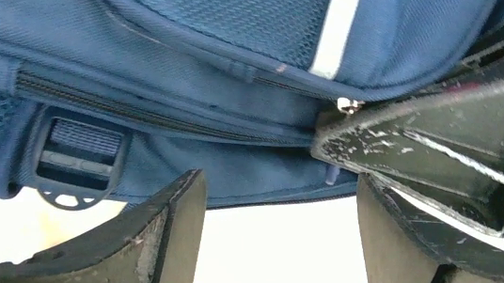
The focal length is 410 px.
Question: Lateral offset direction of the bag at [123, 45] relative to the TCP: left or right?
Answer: Left

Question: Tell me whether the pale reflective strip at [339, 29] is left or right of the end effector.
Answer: Right

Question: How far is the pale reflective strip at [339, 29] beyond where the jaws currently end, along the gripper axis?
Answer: 4.2 centimeters

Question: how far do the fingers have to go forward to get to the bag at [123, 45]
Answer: 3.4 centimeters

